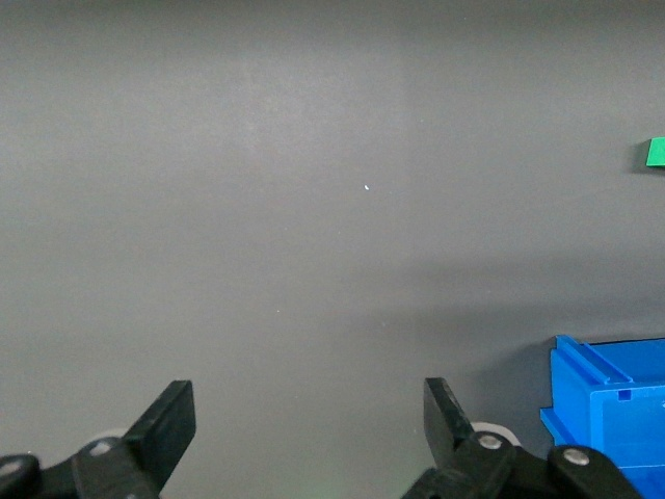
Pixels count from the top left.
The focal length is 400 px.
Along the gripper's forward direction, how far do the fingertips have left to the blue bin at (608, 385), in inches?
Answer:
Something like 10.8 in.
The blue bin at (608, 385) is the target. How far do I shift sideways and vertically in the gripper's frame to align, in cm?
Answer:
Shift 31.5 cm to the right and 10.9 cm down.
